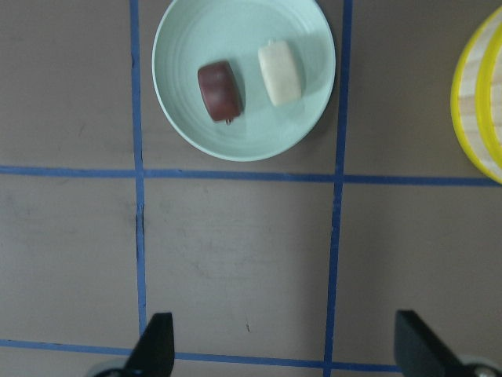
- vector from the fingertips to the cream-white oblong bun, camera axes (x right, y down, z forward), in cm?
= (1.3, -18.9, 22.5)
